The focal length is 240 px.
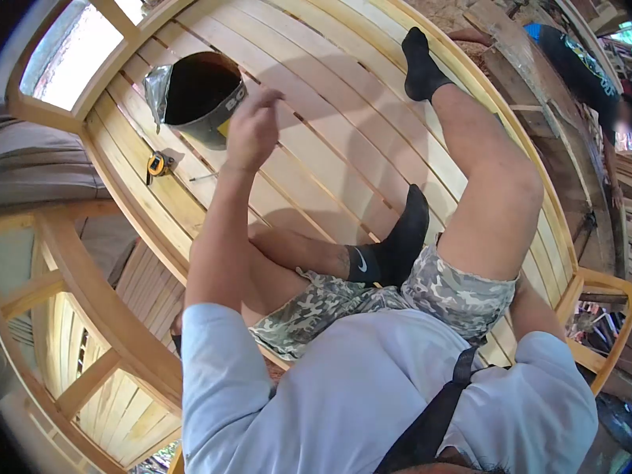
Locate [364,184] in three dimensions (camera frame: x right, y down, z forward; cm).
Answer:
(11.3, -12.4, 55.1)

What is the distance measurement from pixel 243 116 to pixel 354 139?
0.307 m

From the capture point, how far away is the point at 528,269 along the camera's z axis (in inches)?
23.51

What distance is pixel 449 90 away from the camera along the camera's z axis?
0.372 m

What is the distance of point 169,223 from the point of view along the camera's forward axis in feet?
1.753

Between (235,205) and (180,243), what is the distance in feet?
0.999

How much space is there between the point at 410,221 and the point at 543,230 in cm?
57.5

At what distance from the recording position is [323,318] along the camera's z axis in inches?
17.10

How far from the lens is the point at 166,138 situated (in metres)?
0.512

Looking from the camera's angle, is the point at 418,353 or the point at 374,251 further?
the point at 374,251

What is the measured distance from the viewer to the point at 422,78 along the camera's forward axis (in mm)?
454

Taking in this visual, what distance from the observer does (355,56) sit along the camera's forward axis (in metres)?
0.513

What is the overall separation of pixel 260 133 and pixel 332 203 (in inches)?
10.66

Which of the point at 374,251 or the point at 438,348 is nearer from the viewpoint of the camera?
the point at 438,348

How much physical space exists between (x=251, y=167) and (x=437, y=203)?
1.502 feet

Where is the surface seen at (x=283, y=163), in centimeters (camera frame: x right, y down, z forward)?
(-7.6, -16.9, 53.9)

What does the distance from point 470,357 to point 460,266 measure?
0.485ft

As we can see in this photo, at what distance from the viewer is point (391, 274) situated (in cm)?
50.0

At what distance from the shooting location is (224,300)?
32.0 centimetres

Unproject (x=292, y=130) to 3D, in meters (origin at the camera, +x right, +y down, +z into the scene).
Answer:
(-0.057, -0.250, 0.534)
